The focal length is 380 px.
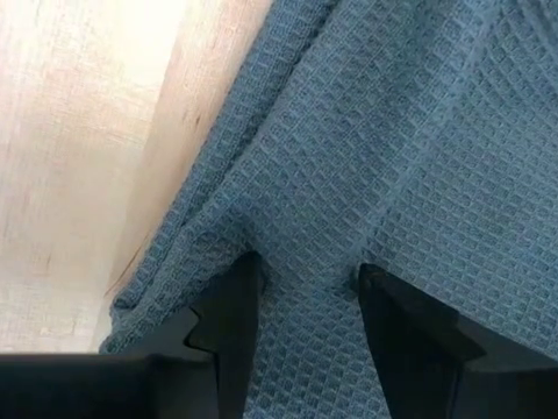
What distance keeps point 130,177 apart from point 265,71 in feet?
0.147

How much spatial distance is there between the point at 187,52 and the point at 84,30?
0.024 meters

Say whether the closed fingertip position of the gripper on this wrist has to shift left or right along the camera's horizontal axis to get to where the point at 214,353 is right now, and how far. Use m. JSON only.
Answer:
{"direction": "left", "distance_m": 0.019}

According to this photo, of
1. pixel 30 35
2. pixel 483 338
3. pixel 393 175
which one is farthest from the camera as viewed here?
pixel 393 175

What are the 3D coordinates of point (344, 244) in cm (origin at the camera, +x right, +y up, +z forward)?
(1.9, -1.0, 10.7)

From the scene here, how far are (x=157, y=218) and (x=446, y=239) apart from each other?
85mm

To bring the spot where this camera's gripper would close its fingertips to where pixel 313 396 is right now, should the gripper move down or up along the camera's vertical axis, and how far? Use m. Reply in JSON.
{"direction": "down", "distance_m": 0.034}

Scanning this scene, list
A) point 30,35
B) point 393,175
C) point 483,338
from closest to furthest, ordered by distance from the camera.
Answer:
point 483,338, point 30,35, point 393,175

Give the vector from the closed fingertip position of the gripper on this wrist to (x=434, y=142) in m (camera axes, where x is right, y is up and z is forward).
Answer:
(0.037, 0.039, 0.004)

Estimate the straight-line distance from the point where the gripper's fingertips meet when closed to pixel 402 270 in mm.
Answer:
28

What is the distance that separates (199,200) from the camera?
100 millimetres

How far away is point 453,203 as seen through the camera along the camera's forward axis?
11.5cm

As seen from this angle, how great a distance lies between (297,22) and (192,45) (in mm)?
28

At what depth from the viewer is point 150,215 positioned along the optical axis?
9.8 centimetres

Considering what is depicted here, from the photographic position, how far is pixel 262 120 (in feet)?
0.338

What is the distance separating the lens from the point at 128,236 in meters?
0.098

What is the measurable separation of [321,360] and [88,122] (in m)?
0.088

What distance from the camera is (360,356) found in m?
0.108

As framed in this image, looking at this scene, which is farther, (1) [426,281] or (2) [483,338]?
(1) [426,281]

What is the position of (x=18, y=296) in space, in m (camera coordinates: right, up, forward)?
(-0.066, -0.022, 0.093)

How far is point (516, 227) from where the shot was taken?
120 millimetres

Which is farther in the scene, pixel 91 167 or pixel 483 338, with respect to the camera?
pixel 91 167

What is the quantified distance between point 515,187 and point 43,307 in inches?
5.59

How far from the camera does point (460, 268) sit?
0.381 ft

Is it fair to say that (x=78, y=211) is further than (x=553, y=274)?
No

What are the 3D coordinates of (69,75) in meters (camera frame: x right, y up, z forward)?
(-0.050, 0.032, 0.089)

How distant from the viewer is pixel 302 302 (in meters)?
0.107
